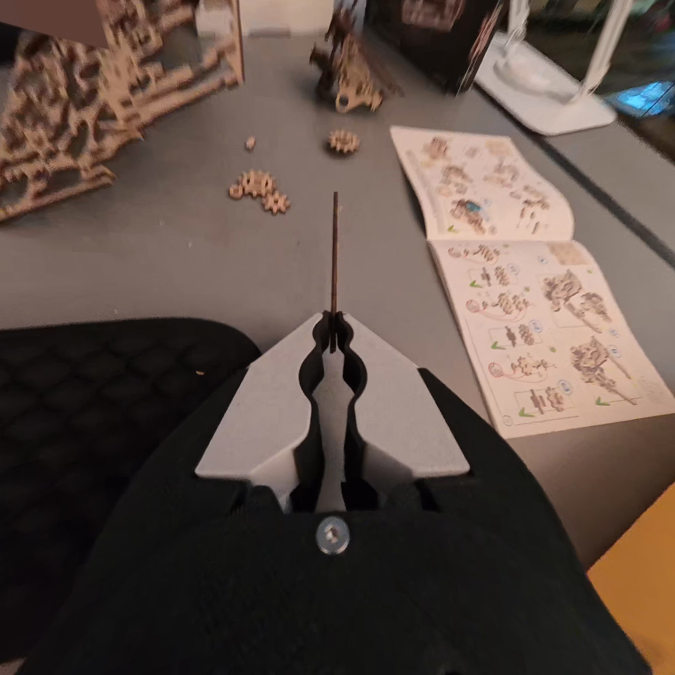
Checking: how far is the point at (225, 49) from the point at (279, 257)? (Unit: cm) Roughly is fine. approximately 11 centimetres
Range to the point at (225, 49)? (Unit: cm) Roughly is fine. approximately 15 centimetres
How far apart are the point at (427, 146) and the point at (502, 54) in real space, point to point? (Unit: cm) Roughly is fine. approximately 29 centimetres
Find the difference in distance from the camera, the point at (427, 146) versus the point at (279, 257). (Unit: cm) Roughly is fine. approximately 9 centimetres
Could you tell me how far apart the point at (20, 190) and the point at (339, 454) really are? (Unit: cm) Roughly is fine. approximately 27 centimetres
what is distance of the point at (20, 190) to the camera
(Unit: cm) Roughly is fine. approximately 19 centimetres
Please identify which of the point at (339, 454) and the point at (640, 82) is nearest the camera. the point at (339, 454)
